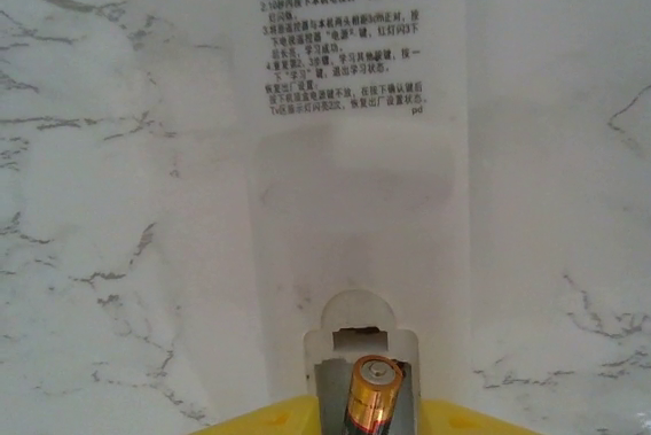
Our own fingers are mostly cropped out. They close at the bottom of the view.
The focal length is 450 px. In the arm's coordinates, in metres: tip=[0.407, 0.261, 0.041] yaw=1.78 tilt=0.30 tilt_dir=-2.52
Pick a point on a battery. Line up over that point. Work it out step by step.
Battery: pixel (375, 374)
Where the gripper would land: (370, 415)
Gap right in the image ≈ 0.002 m
Gap up in the image ≈ 0.009 m
Image right, in the arm's axes = (cos(yaw), sin(yaw)) = (cos(1.78), sin(1.78)) = (-0.208, 0.978)
Image up, in the arm's axes = (-sin(yaw), cos(yaw)) = (-0.978, -0.208)
Move = gap right · image right + gap up · image up = 0.002 · (-0.208, 0.978) + 0.009 · (-0.978, -0.208) = (-0.009, 0.000) m
Target = tip + move = (0.407, 0.261) + (-0.009, 0.000) = (0.398, 0.261) m
Distance to move = √((-0.009)² + 0.000²) = 0.009 m
Already lined up (within 0.02 m)? 0.009 < 0.02, so yes
